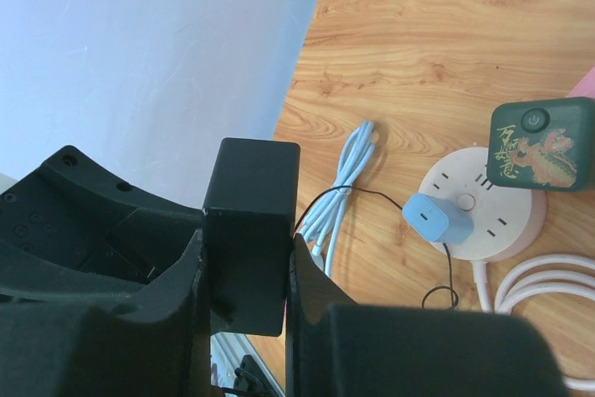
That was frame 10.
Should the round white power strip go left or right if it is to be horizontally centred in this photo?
Left.

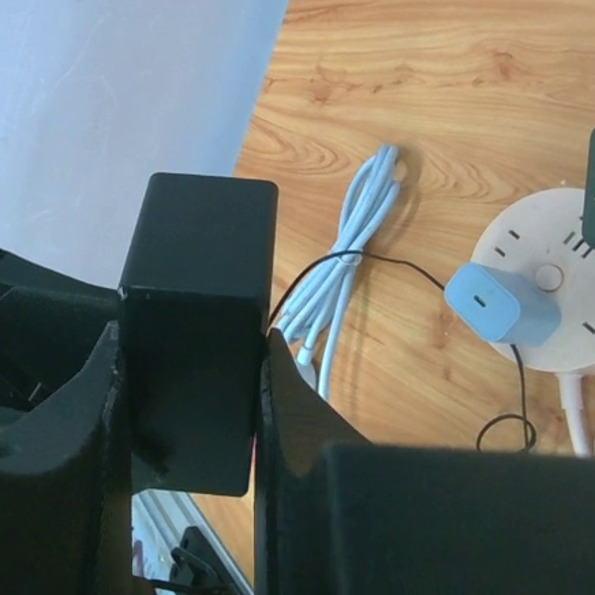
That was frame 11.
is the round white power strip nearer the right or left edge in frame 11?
Right.

